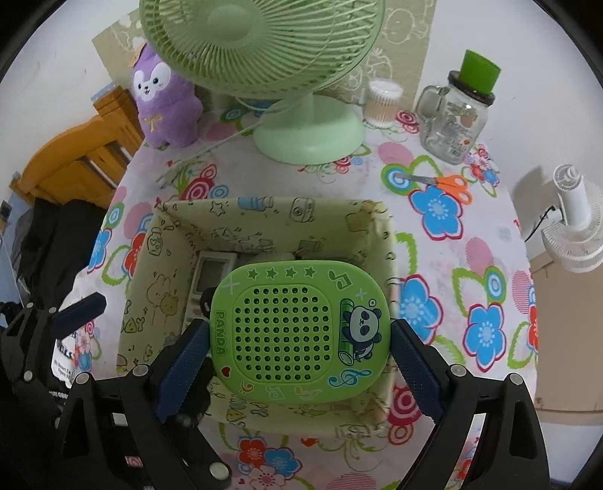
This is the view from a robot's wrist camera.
1. Need to know if the point at (283, 231) is further from the camera than the point at (123, 301). (yes/no)
no
2. Need depth of the point at (450, 112) from the camera.
217mm
3. What's the range from the camera to the point at (199, 279)?
220mm
4. Please tell me the depth of the point at (263, 304) as seen from the camera.
110mm
5. Between the point at (386, 233) and the point at (450, 112), what's the distance?
238mm
6. Quick sanity check: the point at (386, 233) more than 90mm out from the camera? (yes/no)
yes
7. Say the depth of the point at (182, 219).
183mm
